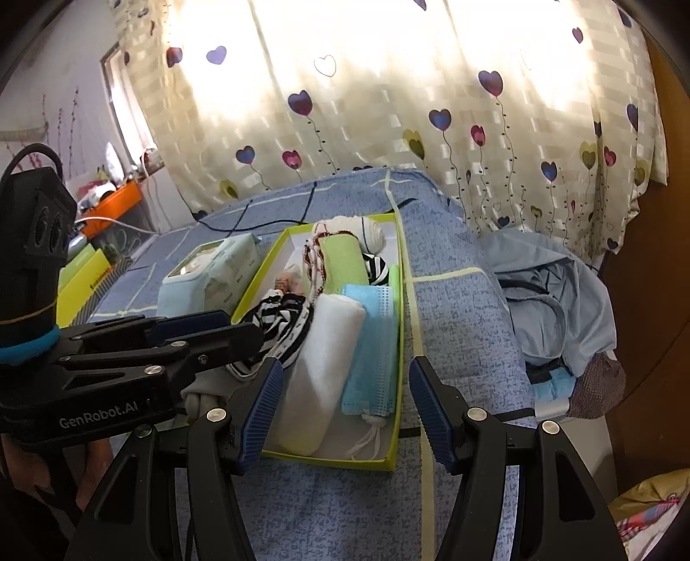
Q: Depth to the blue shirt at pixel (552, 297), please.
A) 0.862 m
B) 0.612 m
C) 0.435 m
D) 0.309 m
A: C
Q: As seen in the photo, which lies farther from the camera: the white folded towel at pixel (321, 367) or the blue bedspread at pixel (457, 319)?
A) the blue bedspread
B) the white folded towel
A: A
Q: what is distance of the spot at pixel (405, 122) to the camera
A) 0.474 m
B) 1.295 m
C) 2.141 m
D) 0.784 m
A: A
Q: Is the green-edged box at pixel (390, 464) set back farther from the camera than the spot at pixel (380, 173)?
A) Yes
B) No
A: B
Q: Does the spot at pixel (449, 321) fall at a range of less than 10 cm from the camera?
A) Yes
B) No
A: B
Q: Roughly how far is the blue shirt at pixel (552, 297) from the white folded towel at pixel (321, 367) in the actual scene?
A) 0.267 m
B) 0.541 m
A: B
